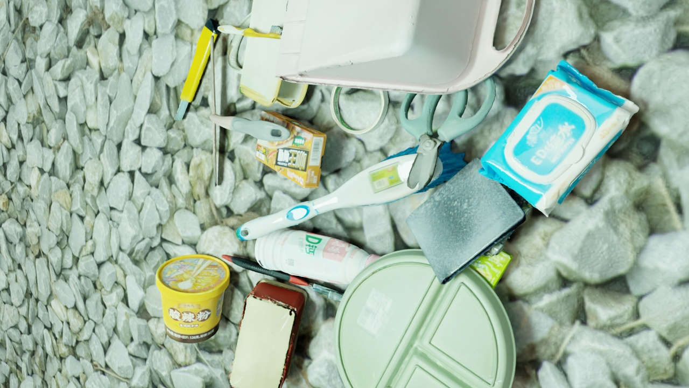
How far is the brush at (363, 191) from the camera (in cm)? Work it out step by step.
Edges: (236, 232), (462, 153)
True size parallel to the image plane ≈ 31.2 cm
Apparent size = √((462 - 236)² + (232 - 153)²) = 239 px
Focal length ≈ 490 px
Depth = focal length · true size / apparent size = 490 · 31.2 / 239 = 64.0 cm
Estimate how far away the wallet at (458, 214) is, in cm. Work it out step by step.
Edges: (424, 254), (504, 186)
True size parallel to the image plane ≈ 11.9 cm
Apparent size = √((504 - 424)² + (254 - 186)²) = 105 px
Depth = focal length · true size / apparent size = 490 · 11.9 / 105 = 55.5 cm
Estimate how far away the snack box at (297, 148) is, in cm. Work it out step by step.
Edges: (262, 111), (317, 187)
True size parallel to the image plane ≈ 13.4 cm
Apparent size = √((317 - 262)² + (187 - 111)²) = 94 px
Depth = focal length · true size / apparent size = 490 · 13.4 / 94 = 69.9 cm
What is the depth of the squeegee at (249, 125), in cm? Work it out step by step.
Edges: (214, 39), (214, 183)
True size parallel to the image plane ≈ 20.8 cm
Apparent size = 183 - 39 = 144 px
Depth = focal length · true size / apparent size = 490 · 20.8 / 144 = 70.8 cm
